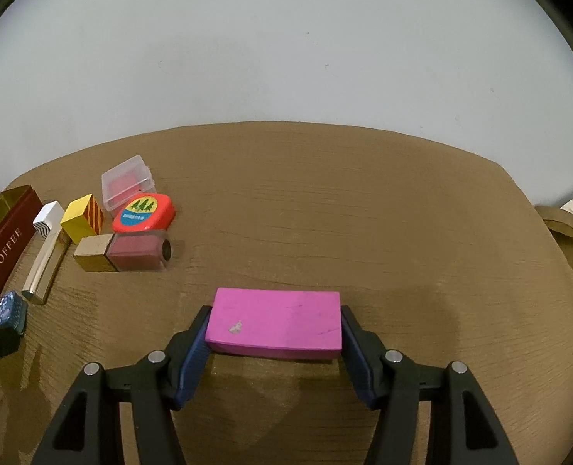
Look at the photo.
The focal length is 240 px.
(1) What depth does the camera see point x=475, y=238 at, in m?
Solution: 0.155
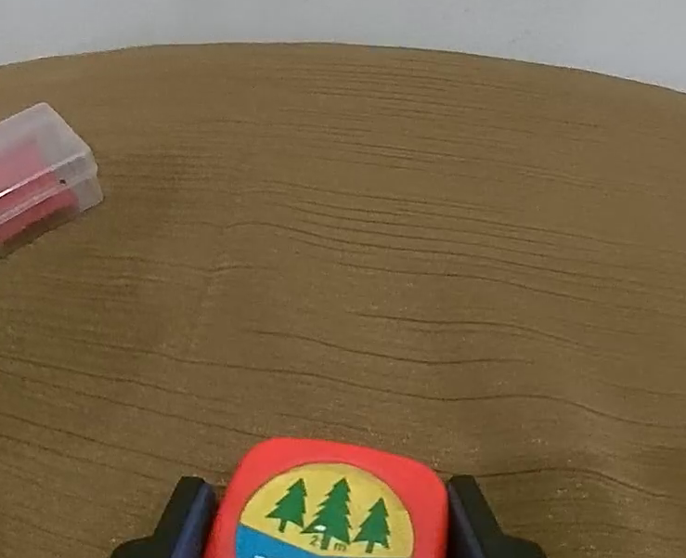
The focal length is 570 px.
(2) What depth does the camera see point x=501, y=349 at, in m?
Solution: 0.165
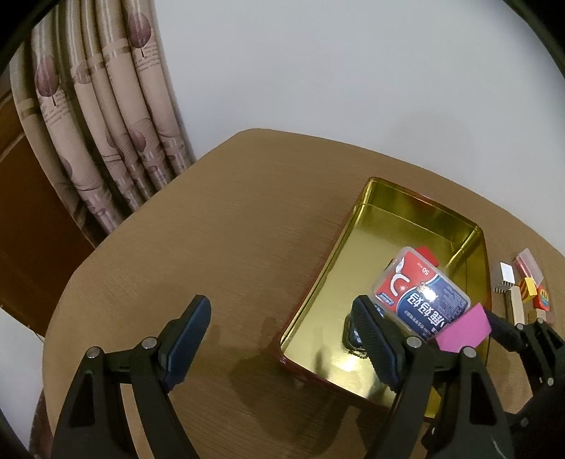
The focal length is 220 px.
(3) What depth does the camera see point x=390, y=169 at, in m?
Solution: 0.333
